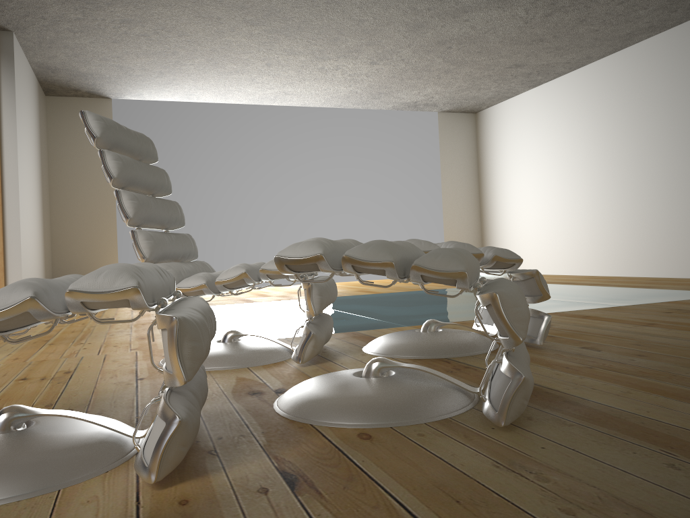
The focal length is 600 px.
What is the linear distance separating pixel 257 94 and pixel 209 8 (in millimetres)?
2652

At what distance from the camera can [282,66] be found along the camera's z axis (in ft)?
21.2

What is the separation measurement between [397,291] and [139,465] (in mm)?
4864

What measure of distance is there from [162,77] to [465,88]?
3.74m

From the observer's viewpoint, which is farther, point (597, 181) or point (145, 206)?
point (597, 181)

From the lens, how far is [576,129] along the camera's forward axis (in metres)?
7.14

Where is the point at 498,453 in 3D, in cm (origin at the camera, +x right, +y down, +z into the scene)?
(29, 41, 114)

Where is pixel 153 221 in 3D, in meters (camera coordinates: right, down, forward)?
(-0.76, -0.08, 2.37)

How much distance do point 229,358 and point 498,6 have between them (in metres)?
4.19

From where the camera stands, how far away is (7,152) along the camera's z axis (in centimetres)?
512

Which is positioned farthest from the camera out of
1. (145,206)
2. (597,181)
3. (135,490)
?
(597,181)

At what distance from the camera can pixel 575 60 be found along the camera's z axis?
6741 millimetres

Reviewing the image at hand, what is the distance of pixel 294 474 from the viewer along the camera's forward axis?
1.08 meters

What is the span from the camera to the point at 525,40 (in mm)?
5995

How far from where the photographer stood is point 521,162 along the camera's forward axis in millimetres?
8145

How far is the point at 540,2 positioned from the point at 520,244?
12.7ft

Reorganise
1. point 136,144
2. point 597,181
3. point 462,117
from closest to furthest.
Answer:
point 136,144
point 597,181
point 462,117

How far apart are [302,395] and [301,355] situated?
0.58 m

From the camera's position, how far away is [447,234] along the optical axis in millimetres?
8932

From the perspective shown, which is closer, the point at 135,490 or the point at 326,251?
the point at 135,490

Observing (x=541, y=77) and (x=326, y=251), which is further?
(x=541, y=77)

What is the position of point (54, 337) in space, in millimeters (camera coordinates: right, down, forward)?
(-1637, 544, 3371)

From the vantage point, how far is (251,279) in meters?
2.16
